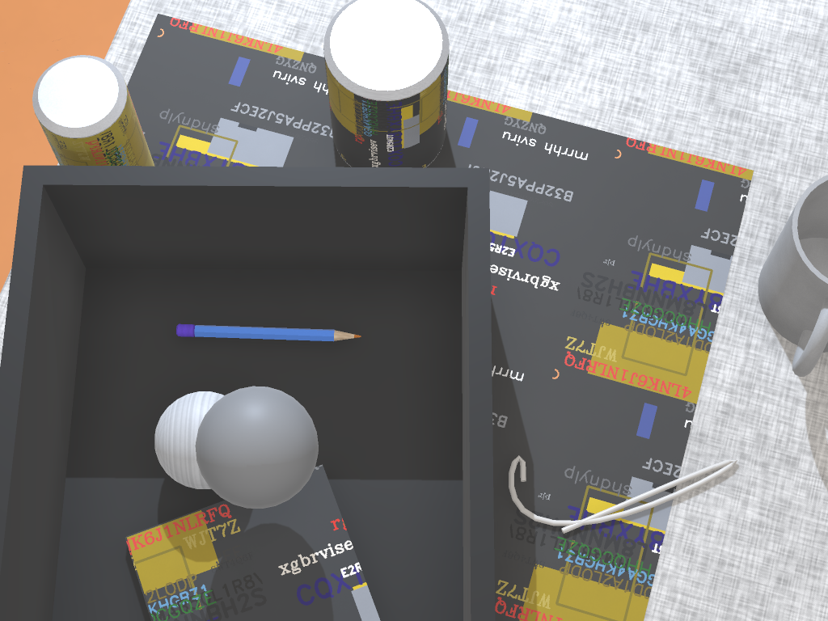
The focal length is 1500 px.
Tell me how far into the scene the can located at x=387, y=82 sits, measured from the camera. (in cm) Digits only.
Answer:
87.0
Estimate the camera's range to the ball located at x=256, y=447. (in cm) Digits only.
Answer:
78.9
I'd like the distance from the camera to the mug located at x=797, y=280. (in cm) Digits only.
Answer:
86.7
